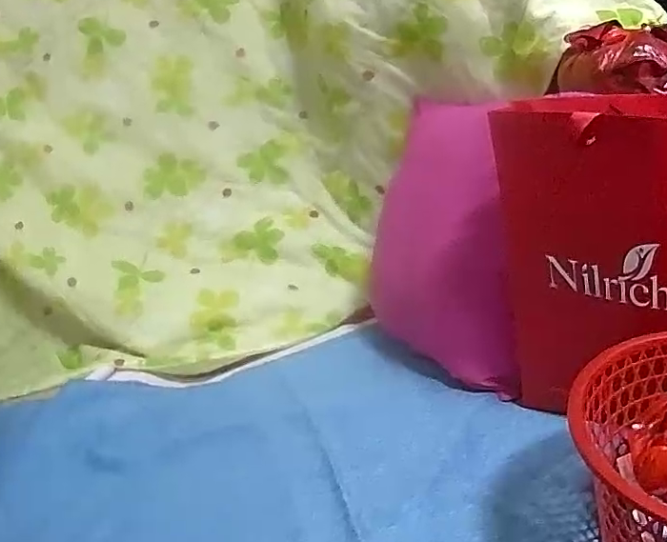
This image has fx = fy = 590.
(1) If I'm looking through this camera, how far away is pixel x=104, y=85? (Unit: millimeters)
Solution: 1105 millimeters
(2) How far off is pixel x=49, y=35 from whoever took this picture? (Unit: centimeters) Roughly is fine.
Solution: 107 centimeters
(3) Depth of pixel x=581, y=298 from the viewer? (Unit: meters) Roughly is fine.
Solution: 0.51 meters
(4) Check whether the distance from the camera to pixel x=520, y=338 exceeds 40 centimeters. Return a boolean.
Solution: True
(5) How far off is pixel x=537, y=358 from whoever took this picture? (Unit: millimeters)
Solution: 581 millimeters
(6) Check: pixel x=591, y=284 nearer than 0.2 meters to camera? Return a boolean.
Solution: False
